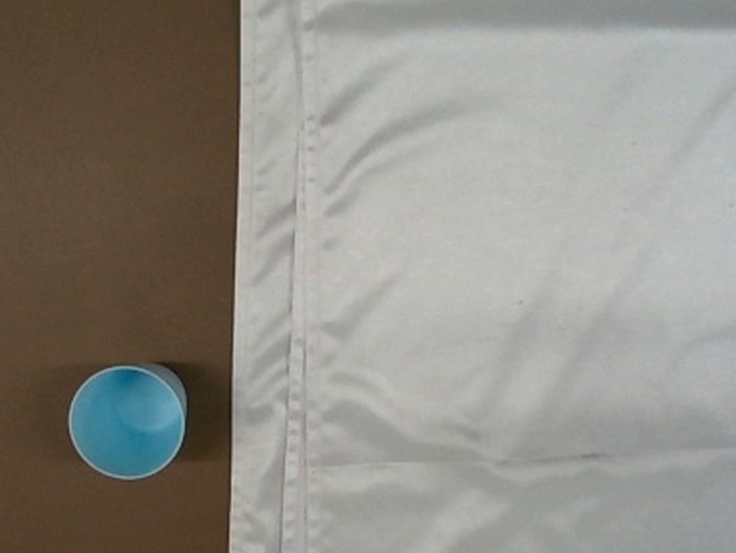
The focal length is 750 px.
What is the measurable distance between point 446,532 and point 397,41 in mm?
370

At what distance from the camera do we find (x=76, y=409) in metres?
0.48

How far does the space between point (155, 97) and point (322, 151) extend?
0.423 ft

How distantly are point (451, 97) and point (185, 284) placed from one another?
23.8cm

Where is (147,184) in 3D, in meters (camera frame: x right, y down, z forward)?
(-0.164, -0.069, 0.546)

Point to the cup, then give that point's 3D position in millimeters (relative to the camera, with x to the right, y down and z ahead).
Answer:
[128,422], at (-184, 112, 549)

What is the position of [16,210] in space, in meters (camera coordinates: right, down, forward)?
(-0.263, -0.050, 0.536)

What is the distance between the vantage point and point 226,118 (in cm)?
55.0

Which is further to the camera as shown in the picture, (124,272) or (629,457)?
(629,457)

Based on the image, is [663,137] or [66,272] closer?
[66,272]

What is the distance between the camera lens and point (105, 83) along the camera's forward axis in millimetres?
540

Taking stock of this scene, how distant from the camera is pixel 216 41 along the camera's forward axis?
1.797 feet

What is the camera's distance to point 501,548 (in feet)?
1.91

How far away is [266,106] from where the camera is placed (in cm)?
55.2

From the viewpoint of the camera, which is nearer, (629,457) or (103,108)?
(103,108)

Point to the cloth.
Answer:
(582, 351)

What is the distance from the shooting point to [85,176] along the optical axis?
541 mm

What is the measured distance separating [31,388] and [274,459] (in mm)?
194

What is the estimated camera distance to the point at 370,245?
0.56 meters
